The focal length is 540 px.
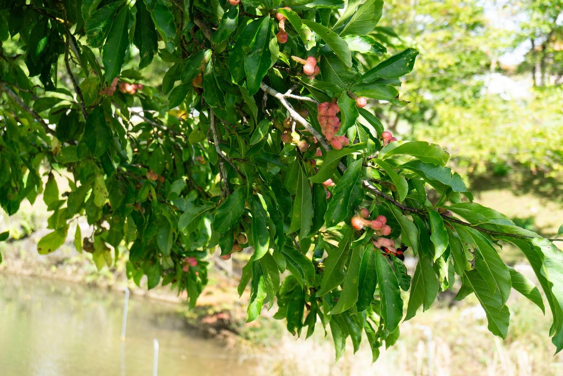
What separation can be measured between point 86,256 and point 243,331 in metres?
4.12

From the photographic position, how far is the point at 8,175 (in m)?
1.56

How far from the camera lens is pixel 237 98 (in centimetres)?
108

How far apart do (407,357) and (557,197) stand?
6.46 m

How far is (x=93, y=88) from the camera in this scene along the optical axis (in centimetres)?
139

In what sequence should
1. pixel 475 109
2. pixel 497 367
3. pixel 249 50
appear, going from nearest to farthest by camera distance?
pixel 249 50 < pixel 497 367 < pixel 475 109

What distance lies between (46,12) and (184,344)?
5875mm

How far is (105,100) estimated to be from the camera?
1.37 metres

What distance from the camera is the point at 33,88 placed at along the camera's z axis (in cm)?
177

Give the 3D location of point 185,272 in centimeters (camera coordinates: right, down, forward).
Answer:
(-31, 27, 177)

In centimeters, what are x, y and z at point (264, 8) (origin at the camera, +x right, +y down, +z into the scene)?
(-2, -27, 80)

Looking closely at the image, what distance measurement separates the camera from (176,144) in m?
1.80

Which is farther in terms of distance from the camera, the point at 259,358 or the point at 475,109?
the point at 475,109

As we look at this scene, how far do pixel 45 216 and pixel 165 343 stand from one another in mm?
4595

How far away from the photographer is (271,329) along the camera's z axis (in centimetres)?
624

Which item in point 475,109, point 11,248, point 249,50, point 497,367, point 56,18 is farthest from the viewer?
point 11,248

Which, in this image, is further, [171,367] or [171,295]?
[171,295]

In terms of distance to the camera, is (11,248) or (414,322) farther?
(11,248)

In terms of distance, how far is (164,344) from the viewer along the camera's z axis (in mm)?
6579

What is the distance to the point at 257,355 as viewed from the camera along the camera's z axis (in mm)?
6081

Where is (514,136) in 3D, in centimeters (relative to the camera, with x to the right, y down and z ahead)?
(309, -68, 713)

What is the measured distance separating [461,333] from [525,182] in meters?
6.41

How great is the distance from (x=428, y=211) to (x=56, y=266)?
969cm
